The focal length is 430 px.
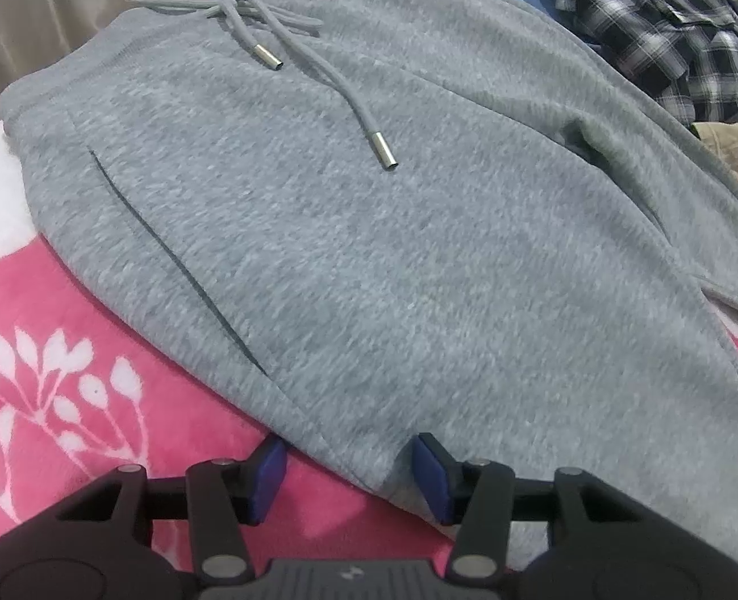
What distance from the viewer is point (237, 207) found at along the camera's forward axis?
14.8 cm

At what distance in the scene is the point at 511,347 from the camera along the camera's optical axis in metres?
0.168

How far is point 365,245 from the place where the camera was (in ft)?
0.538

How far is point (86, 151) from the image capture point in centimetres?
13.3

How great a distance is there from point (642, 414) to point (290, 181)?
20.0 cm

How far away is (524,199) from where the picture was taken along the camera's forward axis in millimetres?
196

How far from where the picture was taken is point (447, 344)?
0.151 m

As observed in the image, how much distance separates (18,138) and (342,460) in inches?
7.32

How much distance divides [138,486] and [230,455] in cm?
5.9

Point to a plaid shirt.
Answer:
[676,40]

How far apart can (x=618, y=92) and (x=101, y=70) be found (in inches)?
13.06

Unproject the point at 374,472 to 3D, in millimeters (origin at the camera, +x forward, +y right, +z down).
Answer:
(130, 2, 56)

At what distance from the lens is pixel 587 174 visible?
0.207 meters

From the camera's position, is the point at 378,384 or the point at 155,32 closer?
the point at 378,384

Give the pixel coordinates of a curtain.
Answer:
[6,23]

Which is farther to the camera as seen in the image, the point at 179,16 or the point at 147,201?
the point at 179,16

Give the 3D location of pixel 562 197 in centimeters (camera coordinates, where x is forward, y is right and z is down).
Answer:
(20.2, 10.0, -5.5)

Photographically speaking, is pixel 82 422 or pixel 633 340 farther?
pixel 633 340

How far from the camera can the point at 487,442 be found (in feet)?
0.487

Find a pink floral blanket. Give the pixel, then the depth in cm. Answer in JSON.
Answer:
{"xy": [23, 387], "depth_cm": 11.3}
